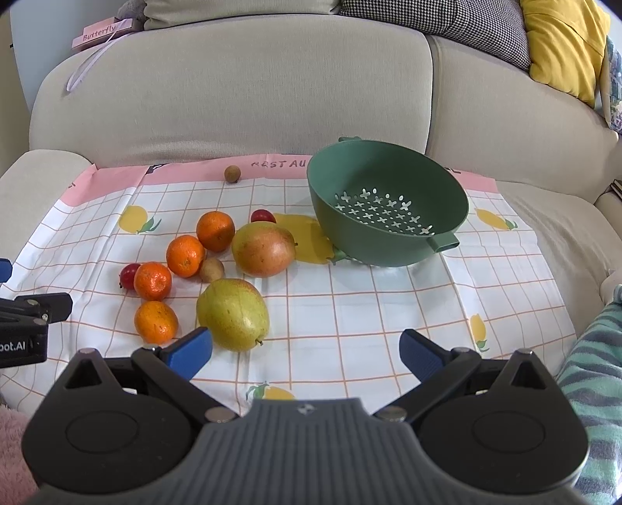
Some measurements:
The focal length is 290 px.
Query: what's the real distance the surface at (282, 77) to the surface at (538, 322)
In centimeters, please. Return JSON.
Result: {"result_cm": 57}
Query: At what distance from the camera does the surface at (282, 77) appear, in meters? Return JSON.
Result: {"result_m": 0.46}
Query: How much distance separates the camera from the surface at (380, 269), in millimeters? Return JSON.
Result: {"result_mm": 337}
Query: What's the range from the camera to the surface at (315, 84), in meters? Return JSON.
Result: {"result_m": 0.47}
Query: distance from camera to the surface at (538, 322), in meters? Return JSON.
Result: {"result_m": 0.30}
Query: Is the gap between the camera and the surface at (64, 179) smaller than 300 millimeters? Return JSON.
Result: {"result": false}
